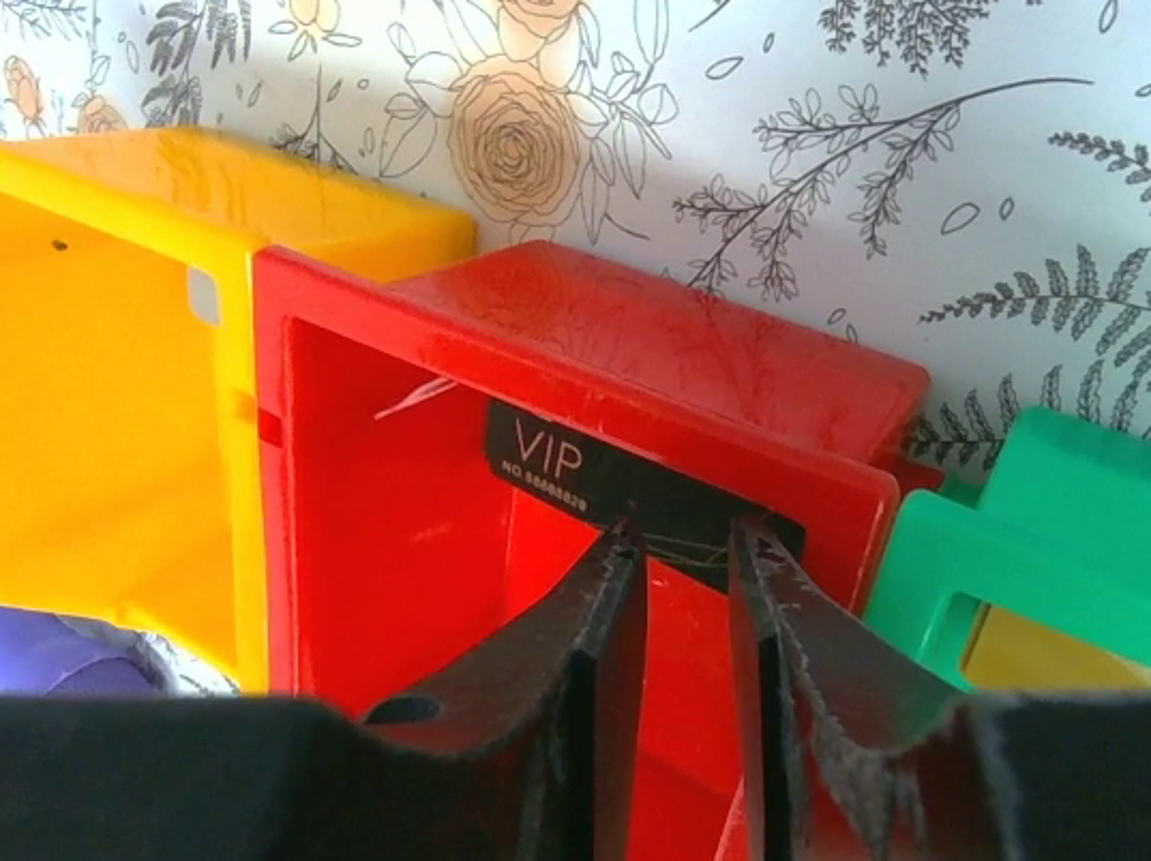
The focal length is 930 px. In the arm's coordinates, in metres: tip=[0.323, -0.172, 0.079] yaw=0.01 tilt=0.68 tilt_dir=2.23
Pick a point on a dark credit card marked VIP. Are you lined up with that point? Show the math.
Dark credit card marked VIP: pixel (584, 461)
Spot straight below the gripper: (836, 404)
Error right in the picture ≈ -0.051 m
Error up in the picture ≈ -0.013 m
Picture right, in the arm's axes = (cos(yaw), sin(yaw)) = (cos(0.01), sin(0.01)) = (1.000, 0.010)
Picture up, in the arm's axes = (-sin(yaw), cos(yaw)) = (-0.010, 1.000)
Move = error right × picture right + error up × picture up = -0.051 × (1.000, 0.010) + (-0.013) × (-0.010, 1.000) = (-0.051, -0.014) m
Goal = tip + move = (0.323, -0.172) + (-0.051, -0.014) = (0.272, -0.186) m
Distance to move = √((-0.051)² + (-0.014)²) = 0.053 m
Lined up (within 0.02 m)? 0.053 ≥ 0.02, so no
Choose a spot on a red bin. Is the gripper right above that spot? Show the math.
Red bin: pixel (401, 545)
Spot straight below the gripper: (836, 404)
Error right in the picture ≈ -0.090 m
Error up in the picture ≈ -0.034 m
Picture right, in the arm's axes = (cos(yaw), sin(yaw)) = (cos(0.01), sin(0.01)) = (1.000, 0.010)
Picture up, in the arm's axes = (-sin(yaw), cos(yaw)) = (-0.010, 1.000)
Move = error right × picture right + error up × picture up = -0.090 × (1.000, 0.010) + (-0.034) × (-0.010, 1.000) = (-0.090, -0.035) m
Goal = tip + move = (0.323, -0.172) + (-0.090, -0.035) = (0.233, -0.207) m
Distance to move = √((-0.090)² + (-0.035)²) = 0.097 m
Lined up (within 0.02 m)? 0.097 ≥ 0.02, so no
